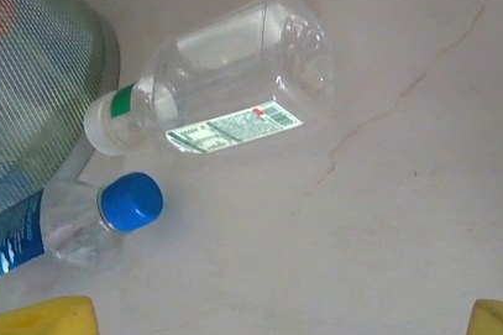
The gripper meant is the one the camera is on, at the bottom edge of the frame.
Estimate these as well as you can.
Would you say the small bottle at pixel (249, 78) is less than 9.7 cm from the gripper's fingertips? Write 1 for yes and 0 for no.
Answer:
0
